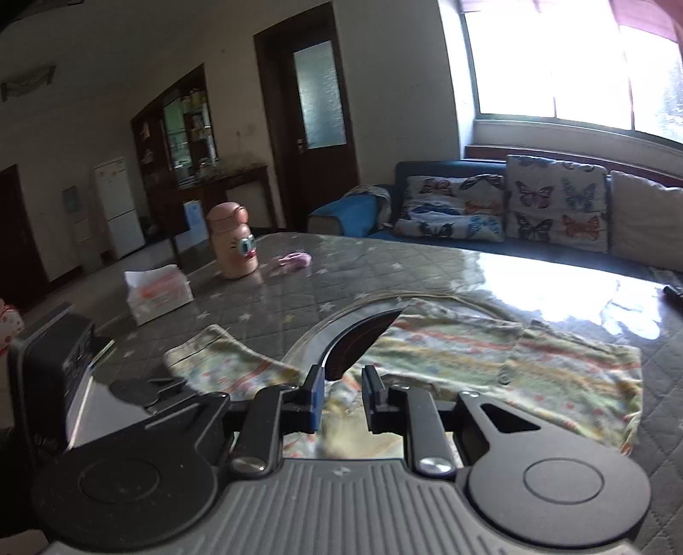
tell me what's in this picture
a black two-jaw gripper reaches over a table with a grey quilted cover and a patterned garment on it, with a blue sofa and a bright window in the background.

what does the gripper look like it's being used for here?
it looks like it's handling or folding a piece of patterned clothing on a table.

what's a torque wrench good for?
it lets you tighten a bolt to a set amount of torque so it isn't too loose or too tight.

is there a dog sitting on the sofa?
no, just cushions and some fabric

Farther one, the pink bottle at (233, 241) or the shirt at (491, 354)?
The pink bottle is more distant.

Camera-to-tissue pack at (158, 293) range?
It's 515 millimeters away.

